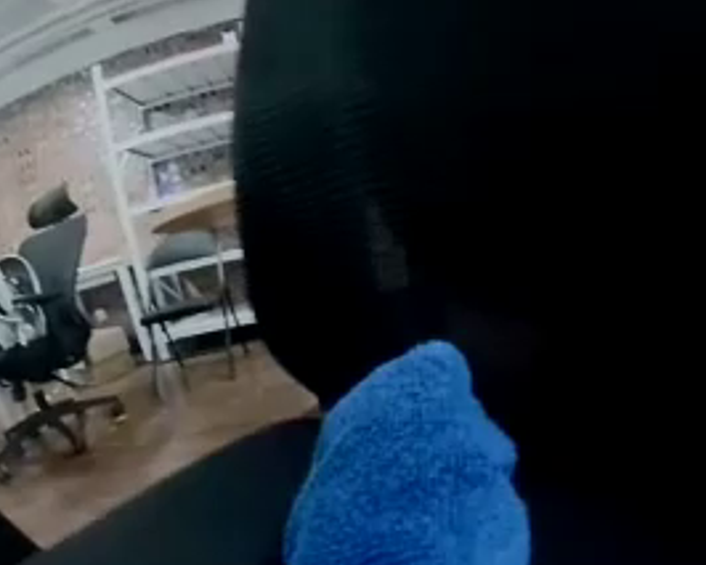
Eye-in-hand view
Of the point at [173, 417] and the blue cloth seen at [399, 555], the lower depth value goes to the blue cloth seen at [399, 555].
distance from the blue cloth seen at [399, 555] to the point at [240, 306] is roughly 2.50 meters
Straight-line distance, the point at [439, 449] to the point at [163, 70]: 2.95 meters.
